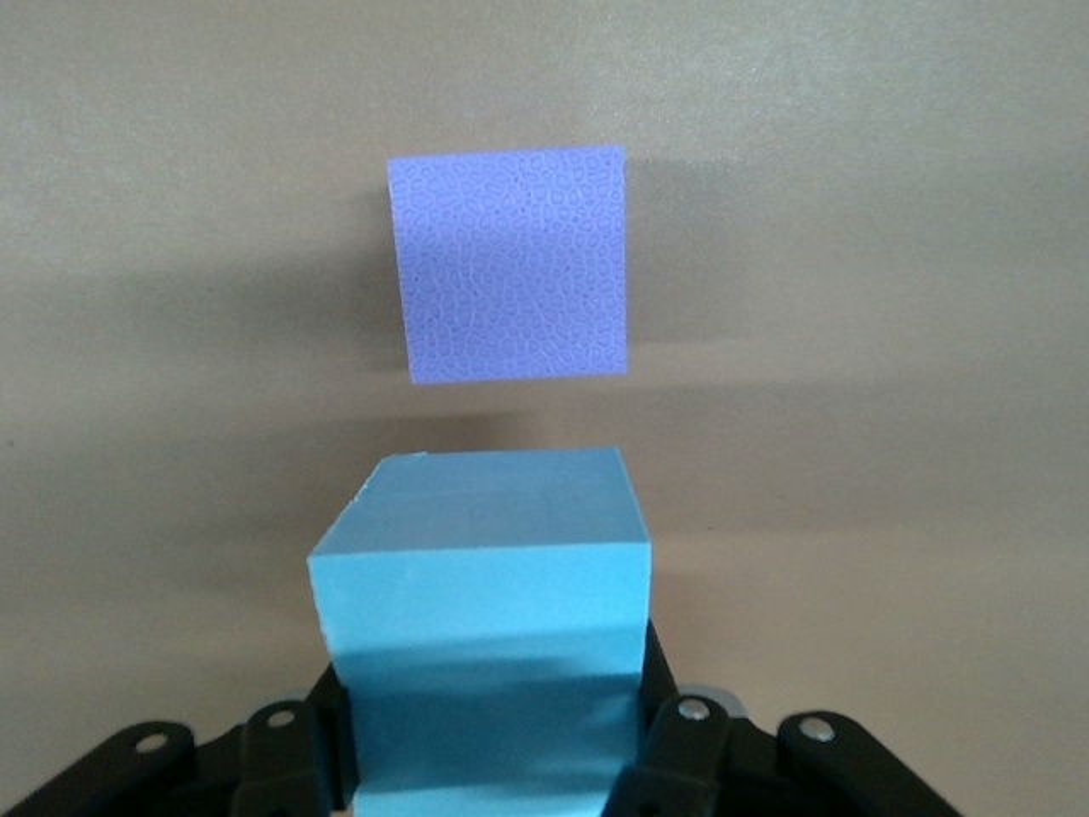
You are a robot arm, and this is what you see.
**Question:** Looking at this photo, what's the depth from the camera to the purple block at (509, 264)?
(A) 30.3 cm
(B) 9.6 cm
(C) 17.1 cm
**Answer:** (C)

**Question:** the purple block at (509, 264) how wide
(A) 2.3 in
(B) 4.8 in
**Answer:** (A)

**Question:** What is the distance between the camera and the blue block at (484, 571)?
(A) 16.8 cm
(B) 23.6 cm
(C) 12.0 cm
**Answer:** (C)

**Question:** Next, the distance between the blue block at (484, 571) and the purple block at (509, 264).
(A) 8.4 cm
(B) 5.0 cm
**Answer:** (A)

